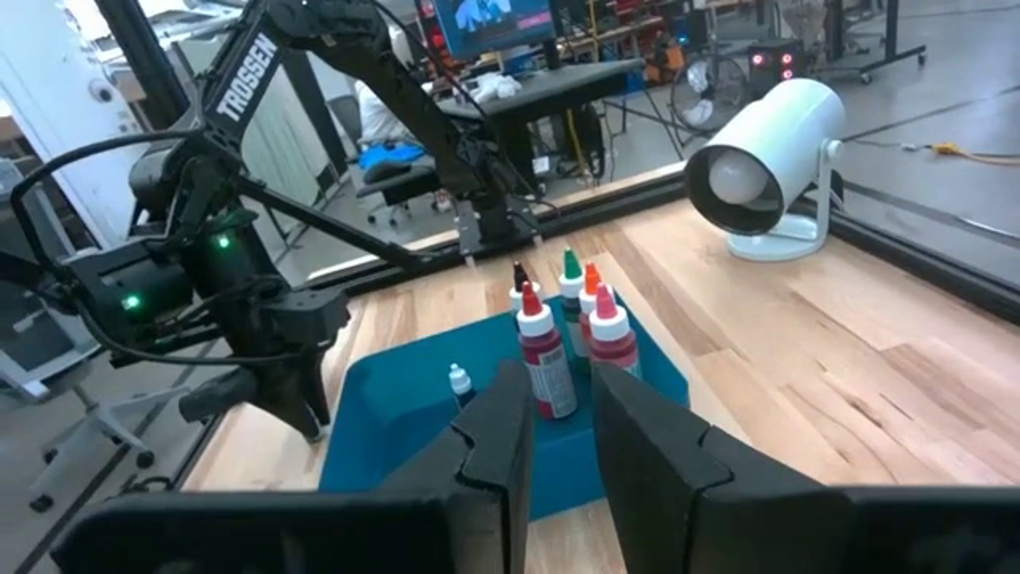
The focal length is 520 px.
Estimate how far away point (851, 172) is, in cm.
277.4
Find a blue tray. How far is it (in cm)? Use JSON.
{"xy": [399, 407], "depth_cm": 49.9}
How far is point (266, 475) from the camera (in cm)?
47.9
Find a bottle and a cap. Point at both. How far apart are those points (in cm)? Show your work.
Bottle: at (539, 334), depth ≈ 39.8 cm
Cap: at (611, 326), depth ≈ 36.6 cm
Difference across the image ≈ 5.0 cm
Depth difference = 39.8 - 36.6 = 3.2 cm
Distance = sqrt(difference across the image^2 + depth difference^2) = sqrt(5.0^2 + 3.2^2) = 5.9 cm
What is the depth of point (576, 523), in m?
0.34
